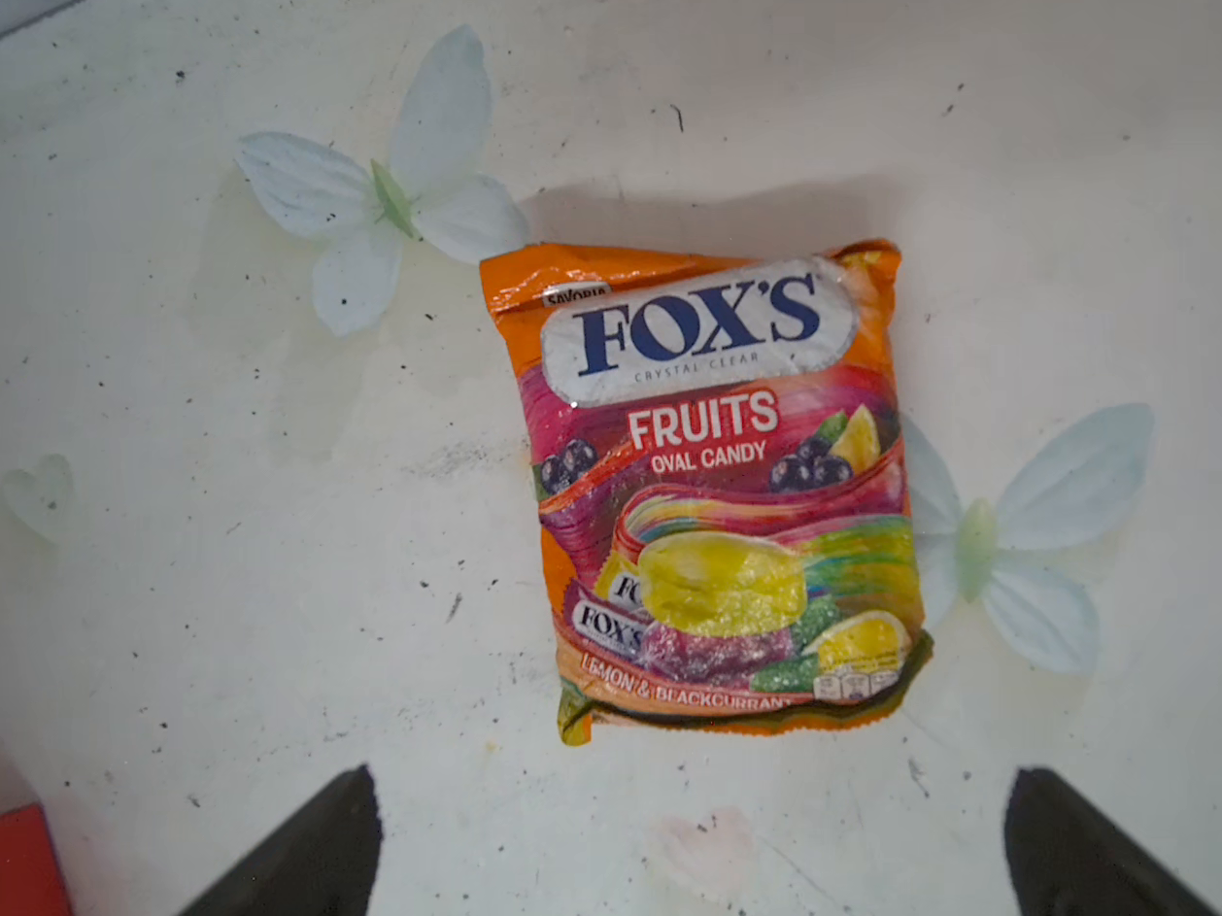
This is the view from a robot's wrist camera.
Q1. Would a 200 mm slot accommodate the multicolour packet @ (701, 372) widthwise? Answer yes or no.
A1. Yes.

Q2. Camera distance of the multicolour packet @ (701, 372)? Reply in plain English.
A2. The multicolour packet @ (701, 372) has a depth from the camera of 0.20 m.

